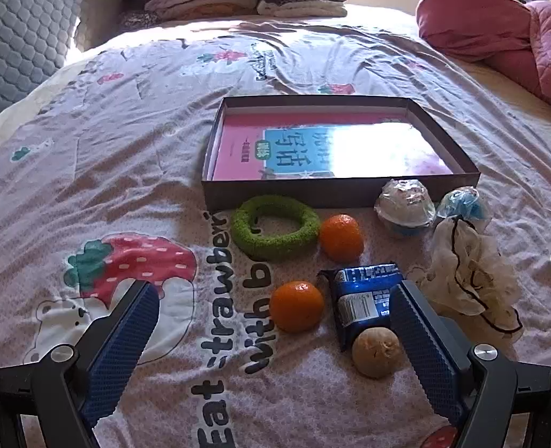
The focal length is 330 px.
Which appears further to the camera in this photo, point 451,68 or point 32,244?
point 451,68

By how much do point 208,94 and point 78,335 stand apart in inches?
17.08

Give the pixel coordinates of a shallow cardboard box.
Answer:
(339,183)

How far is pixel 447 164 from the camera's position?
1.223 feet

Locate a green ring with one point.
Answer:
[274, 226]

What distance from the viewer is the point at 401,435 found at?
6.62 inches

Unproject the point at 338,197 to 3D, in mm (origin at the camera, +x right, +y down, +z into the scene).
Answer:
(61, -25, 317)

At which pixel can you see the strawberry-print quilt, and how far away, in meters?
(68, 159), 0.384 meters

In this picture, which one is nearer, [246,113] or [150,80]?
[246,113]

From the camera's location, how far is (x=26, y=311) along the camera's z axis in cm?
21.2

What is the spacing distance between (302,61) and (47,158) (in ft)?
1.79

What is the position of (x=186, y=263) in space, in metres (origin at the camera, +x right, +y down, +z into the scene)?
(-0.074, 0.034, 0.265)

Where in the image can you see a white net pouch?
(473, 275)

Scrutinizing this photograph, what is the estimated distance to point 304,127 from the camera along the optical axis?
44.8 centimetres

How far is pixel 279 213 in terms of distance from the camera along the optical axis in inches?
12.13

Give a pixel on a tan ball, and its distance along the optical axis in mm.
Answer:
[376,352], 194 mm

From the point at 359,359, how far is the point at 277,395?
0.06 metres

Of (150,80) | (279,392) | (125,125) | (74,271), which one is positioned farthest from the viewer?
(150,80)

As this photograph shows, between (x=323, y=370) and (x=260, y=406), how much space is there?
1.89 inches

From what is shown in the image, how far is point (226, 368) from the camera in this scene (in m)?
0.21

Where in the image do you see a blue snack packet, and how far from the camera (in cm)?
[363,299], 22.4 cm

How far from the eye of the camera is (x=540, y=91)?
2.014 ft

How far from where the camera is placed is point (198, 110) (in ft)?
1.58
